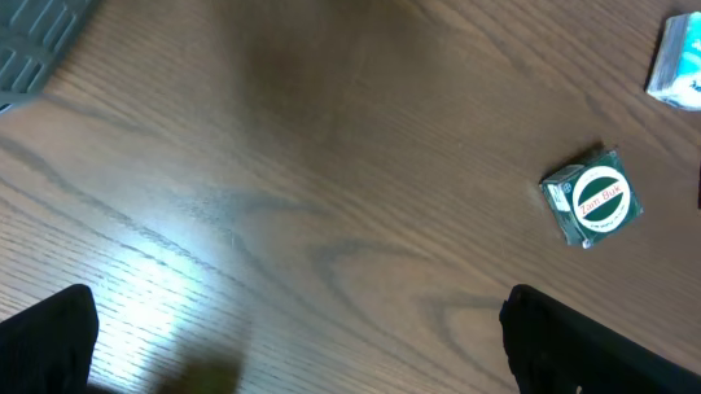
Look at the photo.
fingertips → the teal packet at (677, 87) (mm)	431
left/right shift for the green packet at (594, 201) (mm)	right: 252
the green packet at (594, 201) along-axis distance ahead of gripper (mm)	231
